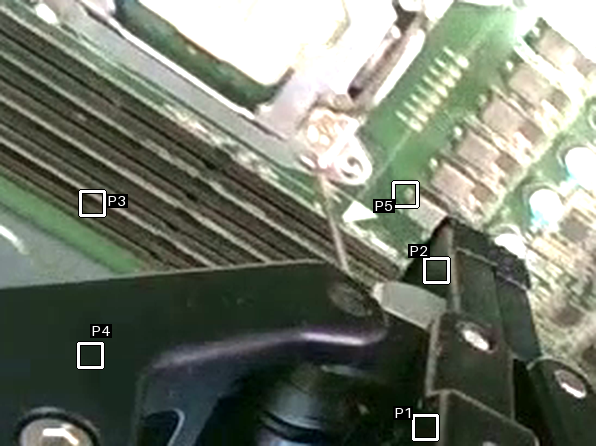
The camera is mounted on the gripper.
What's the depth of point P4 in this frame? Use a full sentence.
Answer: In camera coordinates, point P4 has a depth of 86 mm.
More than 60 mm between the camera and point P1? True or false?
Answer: True
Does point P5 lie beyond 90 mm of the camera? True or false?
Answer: True
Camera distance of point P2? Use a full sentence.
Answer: The range from the camera to point P2 is 153 mm.
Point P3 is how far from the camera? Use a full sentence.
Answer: The depth of point P3 is 238 mm.
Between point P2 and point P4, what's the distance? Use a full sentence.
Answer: Between point P2 and point P4, the distance is 81 mm.
